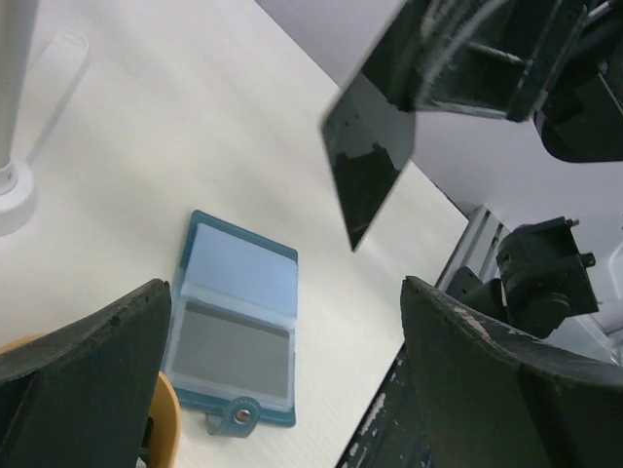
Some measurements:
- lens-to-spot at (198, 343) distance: 0.283 m
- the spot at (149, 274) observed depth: 0.300 m
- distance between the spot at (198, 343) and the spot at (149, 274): 0.063 m
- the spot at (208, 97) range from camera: 0.461 m
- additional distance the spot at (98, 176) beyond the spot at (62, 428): 0.247 m
